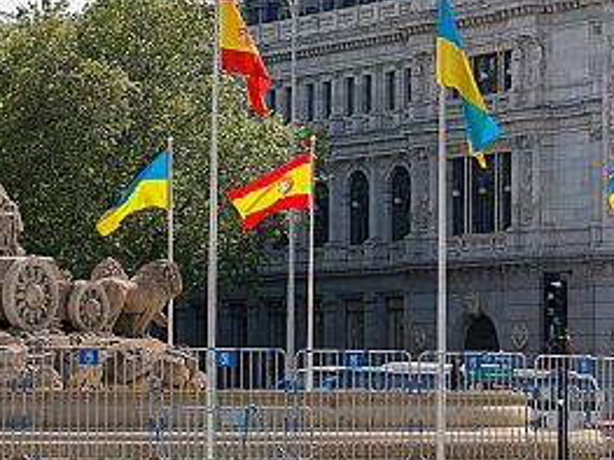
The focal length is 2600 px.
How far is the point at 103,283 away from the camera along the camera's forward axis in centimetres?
4518

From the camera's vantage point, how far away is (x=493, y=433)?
43.3 m

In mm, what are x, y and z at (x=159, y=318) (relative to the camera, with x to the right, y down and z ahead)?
(-2744, 1655, 48422)

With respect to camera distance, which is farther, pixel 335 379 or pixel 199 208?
pixel 199 208

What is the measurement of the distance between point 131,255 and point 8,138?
505 centimetres

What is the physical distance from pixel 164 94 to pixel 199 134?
1.57 meters

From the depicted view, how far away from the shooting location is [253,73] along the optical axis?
4240cm

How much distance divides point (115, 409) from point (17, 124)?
34.3 metres

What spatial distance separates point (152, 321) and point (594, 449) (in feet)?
28.4

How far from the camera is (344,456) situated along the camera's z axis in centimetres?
4182

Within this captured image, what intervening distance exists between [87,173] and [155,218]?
262cm

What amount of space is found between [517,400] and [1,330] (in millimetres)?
8900

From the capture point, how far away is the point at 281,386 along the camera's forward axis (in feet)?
145

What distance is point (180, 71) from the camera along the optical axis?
7722 centimetres

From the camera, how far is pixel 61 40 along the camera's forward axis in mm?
75608

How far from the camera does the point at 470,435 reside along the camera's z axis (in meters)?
43.0

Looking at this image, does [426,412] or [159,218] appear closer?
[426,412]

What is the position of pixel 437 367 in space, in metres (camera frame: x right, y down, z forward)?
(2.06, 2.18, 41.14)

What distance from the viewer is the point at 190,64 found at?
77539mm

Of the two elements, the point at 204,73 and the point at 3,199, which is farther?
the point at 204,73

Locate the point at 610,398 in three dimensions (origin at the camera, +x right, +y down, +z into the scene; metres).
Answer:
(5.25, 2.91, 45.15)
